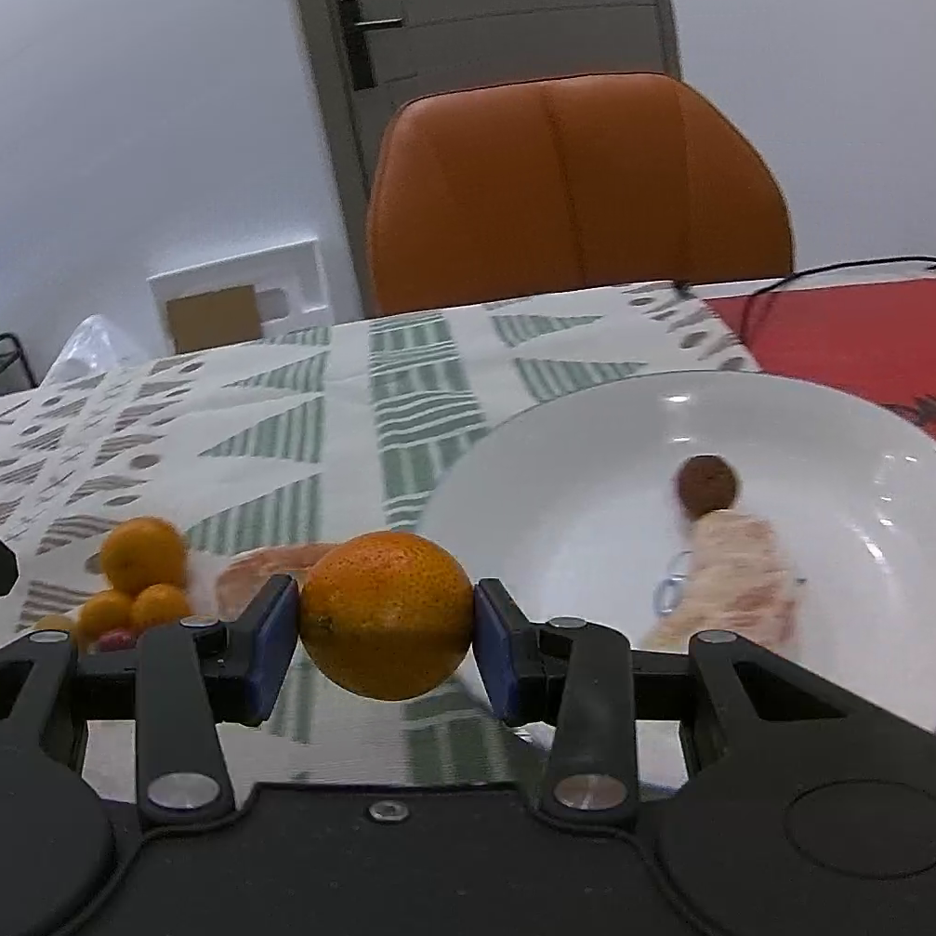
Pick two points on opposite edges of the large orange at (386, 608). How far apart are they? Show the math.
Physical size ≈ 3.3 cm
Edges: (386, 532), (386, 699)
Apparent size = 699 - 532 = 167 px
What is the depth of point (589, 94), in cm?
71.2
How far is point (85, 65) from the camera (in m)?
1.460
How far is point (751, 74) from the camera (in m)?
1.100
